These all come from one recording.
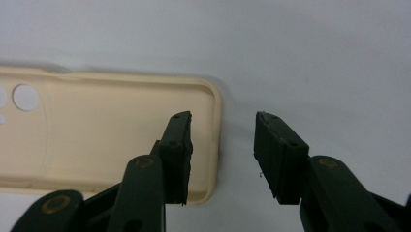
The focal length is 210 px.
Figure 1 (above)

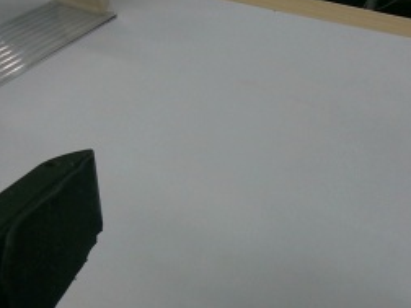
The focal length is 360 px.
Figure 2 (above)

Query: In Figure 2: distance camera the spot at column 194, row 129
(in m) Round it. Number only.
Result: 0.25
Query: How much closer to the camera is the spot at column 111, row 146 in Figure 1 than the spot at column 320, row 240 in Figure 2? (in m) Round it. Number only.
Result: 0.05
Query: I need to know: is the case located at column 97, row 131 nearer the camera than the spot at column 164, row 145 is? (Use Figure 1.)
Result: no
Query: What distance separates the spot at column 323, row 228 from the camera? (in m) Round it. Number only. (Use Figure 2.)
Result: 0.19
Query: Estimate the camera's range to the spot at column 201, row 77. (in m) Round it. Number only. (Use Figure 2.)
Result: 0.30
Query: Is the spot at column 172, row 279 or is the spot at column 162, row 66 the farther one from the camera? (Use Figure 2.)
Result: spot at column 162, row 66
